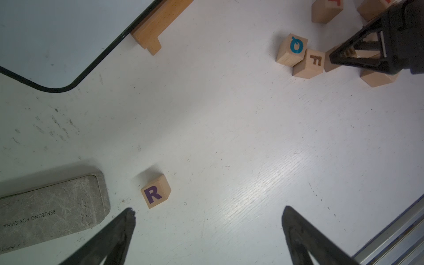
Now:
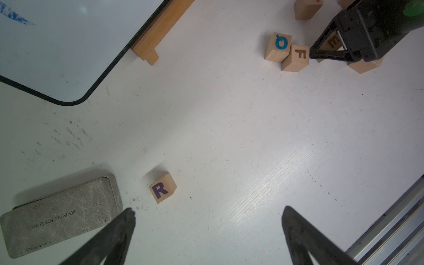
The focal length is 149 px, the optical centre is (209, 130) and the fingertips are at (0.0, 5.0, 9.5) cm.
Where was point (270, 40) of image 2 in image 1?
[285, 42]
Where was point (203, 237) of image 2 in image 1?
[196, 245]
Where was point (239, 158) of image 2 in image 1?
[240, 165]
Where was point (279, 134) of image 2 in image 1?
[284, 143]
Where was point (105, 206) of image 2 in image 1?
[90, 208]
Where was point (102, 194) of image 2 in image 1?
[87, 194]
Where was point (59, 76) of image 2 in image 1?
[45, 59]
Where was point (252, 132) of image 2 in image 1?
[256, 138]
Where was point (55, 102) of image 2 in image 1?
[37, 87]
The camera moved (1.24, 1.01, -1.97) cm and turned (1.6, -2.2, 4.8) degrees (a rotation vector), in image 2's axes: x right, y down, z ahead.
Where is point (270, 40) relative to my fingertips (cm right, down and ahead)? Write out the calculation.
In image 1: (285, 42)
Lens distortion: small
Corrected for the turn = (285, 42) rotated by (-1.6, 2.2, -4.8) degrees = (283, 40)
Disparity in x = 283 - 270 = 13 px
Pixels from centre = 283 - 209 = 74 px
Depth = (focal length · move right - pixels from centre · move ahead) / disparity = (149 · 1.24 - 74 · (-1.97)) / 13 = (184.76 - (-145.78)) / 13 = 330.54 / 13 = 25.4 cm
Right of the camera ≈ 10.5 cm
Down from the camera ≈ -14.3 cm
From the fingertips = (right, down, depth) - fingertips = (10.5, -14.3, 25.4) - (0.0, 5.0, 9.5) = (10.5, -19.3, 15.9) cm
Between the fingers? no
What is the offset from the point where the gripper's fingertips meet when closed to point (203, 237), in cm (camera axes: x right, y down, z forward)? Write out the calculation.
In image 1: (196, 245)
Lens distortion: small
Corrected for the turn = (196, 245) rotated by (-1.6, 2.2, -4.8) degrees = (212, 252)
Disparity in y = 252 - 237 = 15 px
Pixels from centre = 252 - 130 = 122 px
Depth = (focal length · move down - pixels from centre · move ahead) / disparity = (149 · 1.01 - 122 · (-1.97)) / 15 = (150.49 - (-240.34)) / 15 = 390.83 / 15 = 26.1 cm
Right of the camera ≈ -1.0 cm
Down from the camera ≈ 17.6 cm
From the fingertips = (right, down, depth) - fingertips = (-1.0, 17.6, 26.1) - (0.0, 5.0, 9.5) = (-1.0, 12.6, 16.6) cm
Between the fingers? no
